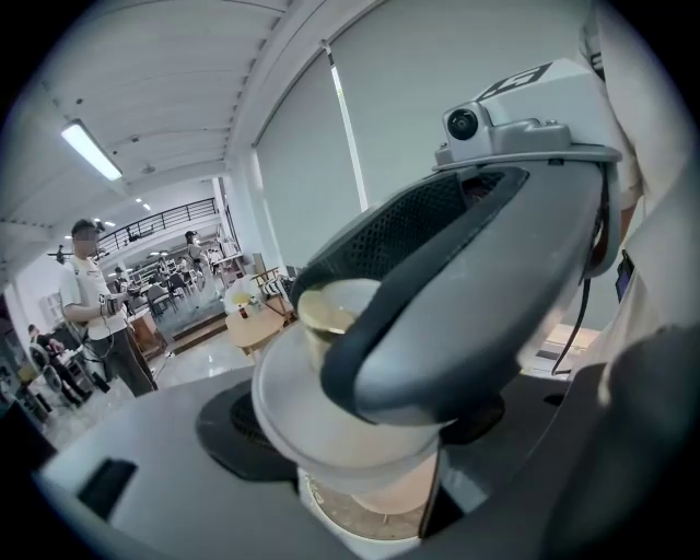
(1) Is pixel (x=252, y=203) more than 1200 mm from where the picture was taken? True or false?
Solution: true
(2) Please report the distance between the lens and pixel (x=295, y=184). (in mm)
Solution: 1462 mm
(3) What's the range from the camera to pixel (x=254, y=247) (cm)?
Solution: 266.2 cm
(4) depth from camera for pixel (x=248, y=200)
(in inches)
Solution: 80.4 in
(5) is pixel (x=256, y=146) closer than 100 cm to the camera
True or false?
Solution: false
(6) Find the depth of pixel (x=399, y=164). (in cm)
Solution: 77.5 cm
